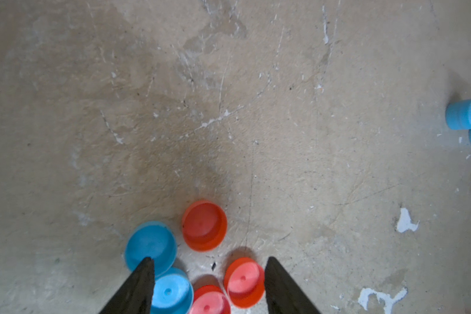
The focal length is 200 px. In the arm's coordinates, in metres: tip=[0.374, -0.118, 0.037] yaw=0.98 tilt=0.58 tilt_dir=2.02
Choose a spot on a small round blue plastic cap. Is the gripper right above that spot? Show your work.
Small round blue plastic cap: at (152, 241)
Where the gripper would land: (201, 253)
Gap right in the image ≈ -0.026 m
Gap up in the image ≈ 0.009 m
Image right, in the arm's axes = (cos(yaw), sin(yaw)) = (cos(0.98), sin(0.98)) = (0.557, 0.830)
Image up, in the arm's axes = (-sin(yaw), cos(yaw)) = (-0.830, 0.557)
Move = gap right × image right + gap up × image up = -0.026 × (0.557, 0.830) + 0.009 × (-0.830, 0.557) = (-0.022, -0.017) m
Target = tip + move = (0.374, -0.118) + (-0.022, -0.017) = (0.352, -0.135) m
Distance to move = √((-0.022)² + (-0.017)²) = 0.028 m
Lined up (within 0.02 m)? 0.028 ≥ 0.02, so no
